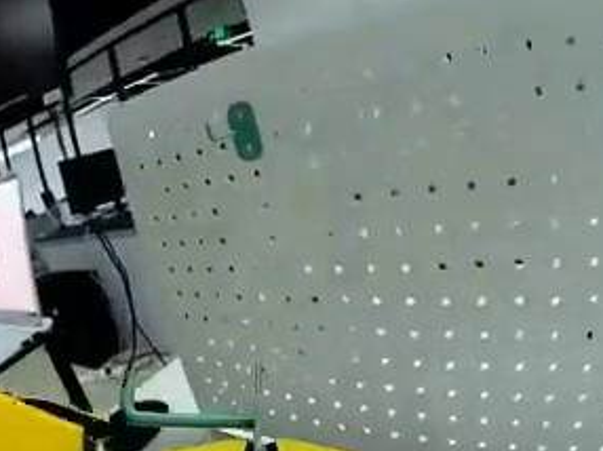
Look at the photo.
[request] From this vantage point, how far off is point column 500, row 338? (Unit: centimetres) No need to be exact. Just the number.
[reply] 27
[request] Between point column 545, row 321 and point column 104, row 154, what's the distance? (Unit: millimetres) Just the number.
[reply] 2912
